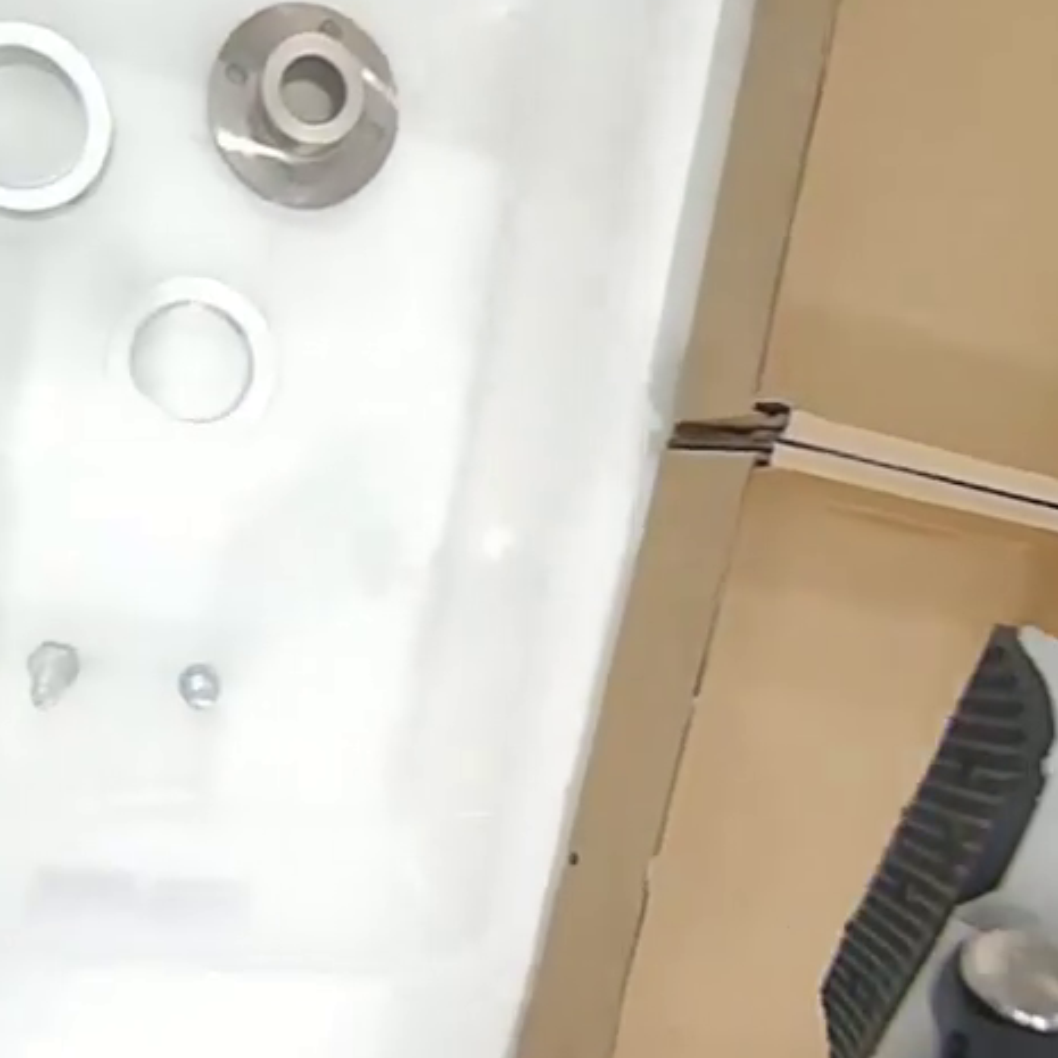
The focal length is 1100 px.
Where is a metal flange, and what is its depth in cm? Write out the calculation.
Position in the image: (306, 103)
Edge pixels: (233, 174), (370, 37)
Size in pixels = √((370 − 233)² + (174 − 37)²) = 194 px
Real size ≈ 5.6 cm
Distance from the camera = focal length × real size ÷ size in pixels = 1100 × 5.6 ÷ 194 = 31.8 cm
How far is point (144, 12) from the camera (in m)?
0.314
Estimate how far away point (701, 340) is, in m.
0.359
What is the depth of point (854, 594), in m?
0.412
